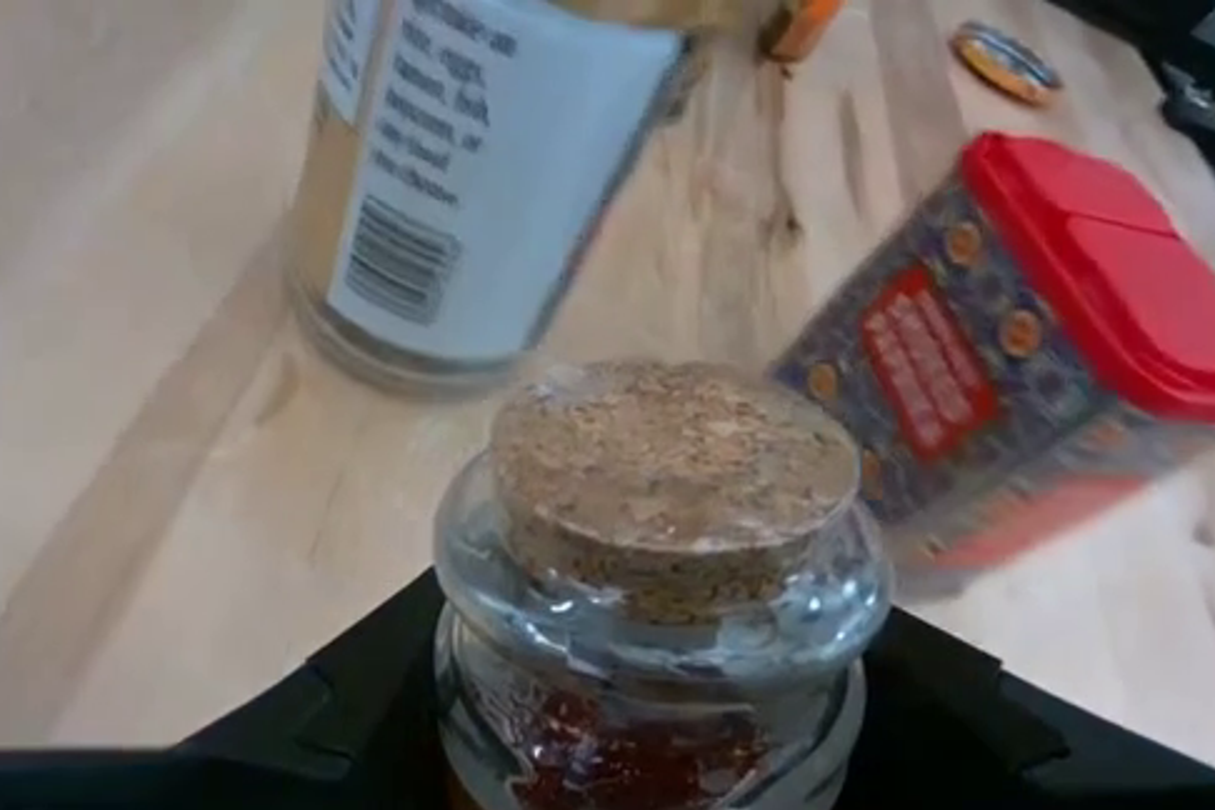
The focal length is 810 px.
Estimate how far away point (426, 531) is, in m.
0.17
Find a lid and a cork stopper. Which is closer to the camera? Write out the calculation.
Lid: pixel (1163, 328), depth ≈ 13.0 cm
Cork stopper: pixel (676, 473), depth ≈ 6.7 cm
Comparison: 6.7 < 13.0
Closer to the camera: cork stopper
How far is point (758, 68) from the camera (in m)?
0.32
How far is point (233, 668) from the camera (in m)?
0.14
